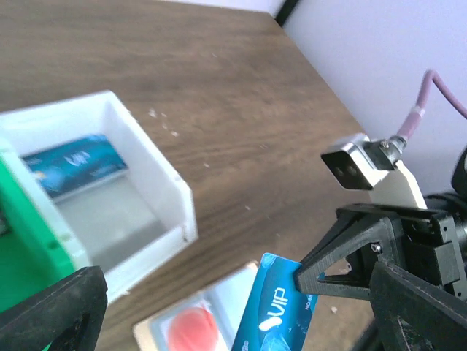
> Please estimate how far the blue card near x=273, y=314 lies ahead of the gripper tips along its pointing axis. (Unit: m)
Roughly 0.075 metres
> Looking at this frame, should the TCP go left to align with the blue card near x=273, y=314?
No
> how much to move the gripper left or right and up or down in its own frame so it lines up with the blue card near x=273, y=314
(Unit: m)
0.027 metres right and 0.106 metres down
